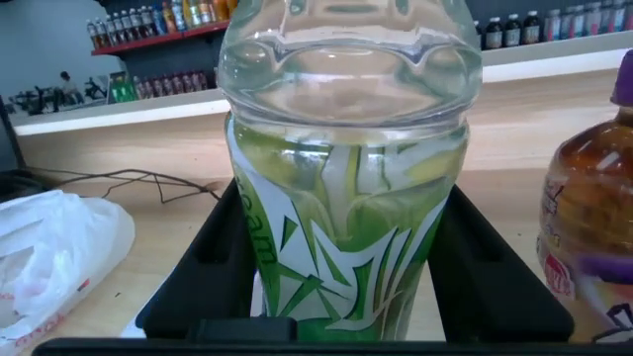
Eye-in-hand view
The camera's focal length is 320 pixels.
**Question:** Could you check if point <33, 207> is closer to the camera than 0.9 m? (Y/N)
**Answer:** Y

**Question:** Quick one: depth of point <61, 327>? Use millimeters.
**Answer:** 357 mm

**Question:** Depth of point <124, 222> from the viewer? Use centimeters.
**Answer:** 46.2 cm

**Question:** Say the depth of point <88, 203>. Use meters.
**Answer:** 0.472 m

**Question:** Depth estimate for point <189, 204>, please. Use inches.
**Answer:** 22.8 in

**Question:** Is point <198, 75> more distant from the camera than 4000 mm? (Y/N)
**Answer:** N

